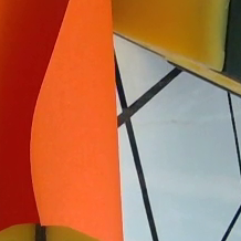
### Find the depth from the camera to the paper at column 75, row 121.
Approximately 11.3 cm.

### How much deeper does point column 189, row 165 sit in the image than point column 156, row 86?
About 2.8 cm further away.

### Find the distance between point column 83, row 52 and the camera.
Point column 83, row 52 sits about 11.2 cm away.

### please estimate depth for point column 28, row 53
It's roughly 11.0 cm from the lens.

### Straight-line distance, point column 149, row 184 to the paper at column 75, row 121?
Around 7.4 cm.

